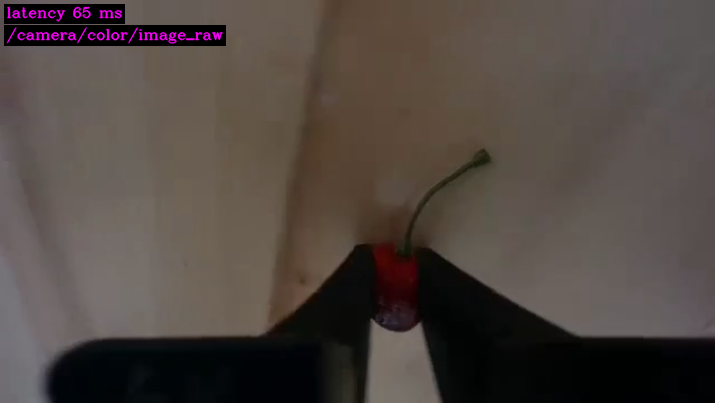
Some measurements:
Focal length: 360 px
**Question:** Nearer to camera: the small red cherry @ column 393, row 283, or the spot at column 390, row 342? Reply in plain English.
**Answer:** That's the small red cherry @ column 393, row 283.

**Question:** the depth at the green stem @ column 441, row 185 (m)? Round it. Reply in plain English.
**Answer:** Approximately 0.10 m.

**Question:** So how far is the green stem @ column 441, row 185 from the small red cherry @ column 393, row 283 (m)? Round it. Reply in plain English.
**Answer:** Around 0.03 m, point to point.

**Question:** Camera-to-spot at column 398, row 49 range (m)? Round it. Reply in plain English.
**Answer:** Its depth is about 0.08 m.

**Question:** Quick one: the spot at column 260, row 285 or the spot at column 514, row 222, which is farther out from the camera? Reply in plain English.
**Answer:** The spot at column 260, row 285 is deeper.

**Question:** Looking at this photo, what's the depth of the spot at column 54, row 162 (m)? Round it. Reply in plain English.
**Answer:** 0.10 m, roughly.

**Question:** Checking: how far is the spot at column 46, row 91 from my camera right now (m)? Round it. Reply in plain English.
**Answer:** Roughly 0.09 m from the viewpoint.

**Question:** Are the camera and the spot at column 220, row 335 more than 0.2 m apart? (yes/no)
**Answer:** No

